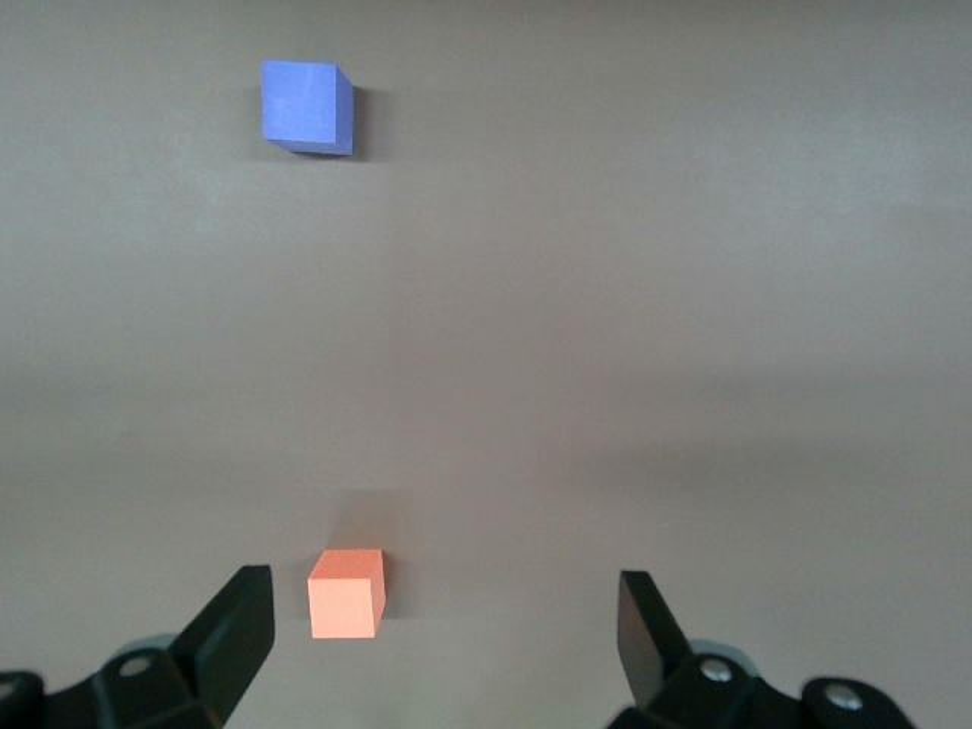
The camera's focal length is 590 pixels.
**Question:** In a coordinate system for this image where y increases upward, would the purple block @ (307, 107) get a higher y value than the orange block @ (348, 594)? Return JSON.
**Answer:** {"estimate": "yes"}

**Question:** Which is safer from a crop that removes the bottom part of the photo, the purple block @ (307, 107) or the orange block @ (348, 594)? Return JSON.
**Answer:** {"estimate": "the purple block"}

